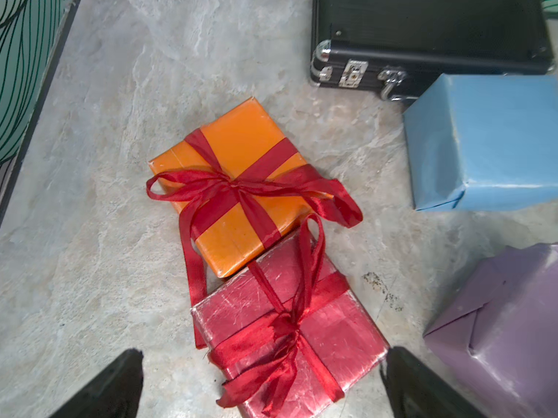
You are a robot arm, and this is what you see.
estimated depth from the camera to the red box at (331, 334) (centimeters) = 22
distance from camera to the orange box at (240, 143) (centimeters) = 26
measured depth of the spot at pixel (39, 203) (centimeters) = 30
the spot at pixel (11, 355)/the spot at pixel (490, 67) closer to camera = spot at pixel (11, 355)
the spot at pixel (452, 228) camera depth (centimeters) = 33
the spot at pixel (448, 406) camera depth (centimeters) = 7
